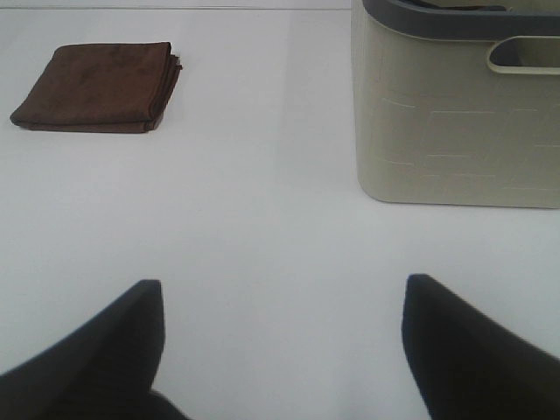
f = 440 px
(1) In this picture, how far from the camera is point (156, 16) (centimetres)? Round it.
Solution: Depth: 70 centimetres.
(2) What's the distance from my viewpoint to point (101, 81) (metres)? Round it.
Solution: Point (101, 81) sits about 0.56 metres away.
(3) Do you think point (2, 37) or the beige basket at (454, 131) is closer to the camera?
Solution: The nearer one is the beige basket at (454, 131).
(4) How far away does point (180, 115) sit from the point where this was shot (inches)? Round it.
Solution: 21 inches, roughly.
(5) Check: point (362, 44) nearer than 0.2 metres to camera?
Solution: no
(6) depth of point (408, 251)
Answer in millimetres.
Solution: Close to 411 millimetres.
